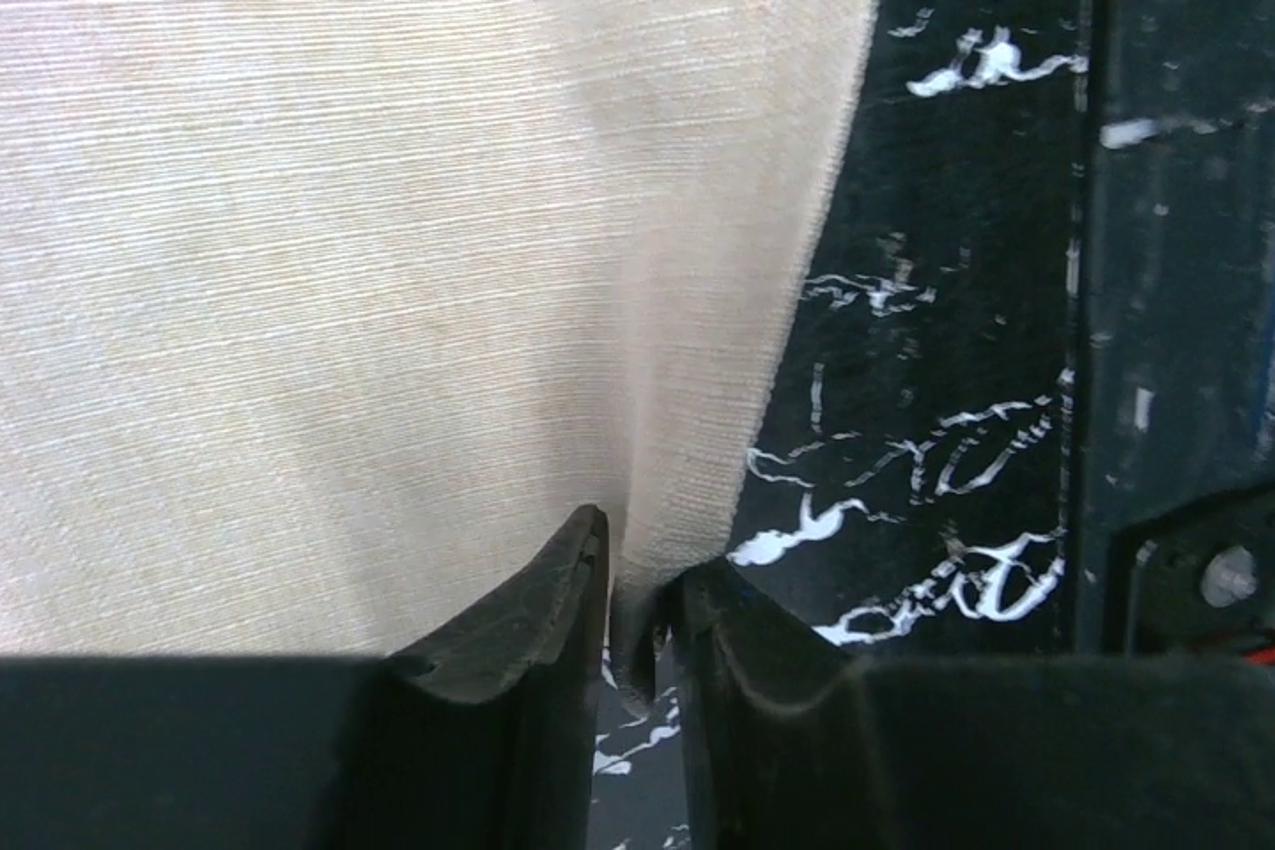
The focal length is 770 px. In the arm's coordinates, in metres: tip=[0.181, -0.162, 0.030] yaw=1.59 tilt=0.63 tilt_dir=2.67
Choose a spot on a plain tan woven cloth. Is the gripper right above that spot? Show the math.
Plain tan woven cloth: at (360, 255)
Spot straight below the gripper: (622, 506)
Gap right in the picture ≈ -0.045 m
Gap up in the picture ≈ 0.051 m
Picture right, in the arm's axes = (cos(yaw), sin(yaw)) = (cos(1.59), sin(1.59)) = (-0.019, 1.000)
Picture up, in the arm's axes = (-sin(yaw), cos(yaw)) = (-1.000, -0.019)
Move = gap right × picture right + gap up × picture up = -0.045 × (-0.019, 1.000) + 0.051 × (-1.000, -0.019) = (-0.050, -0.046) m
Goal = tip + move = (0.181, -0.162) + (-0.050, -0.046) = (0.131, -0.208) m
Length of the move = √((-0.050)² + (-0.046)²) = 0.068 m
Lined up (within 0.02 m)? 0.068 ≥ 0.02, so no
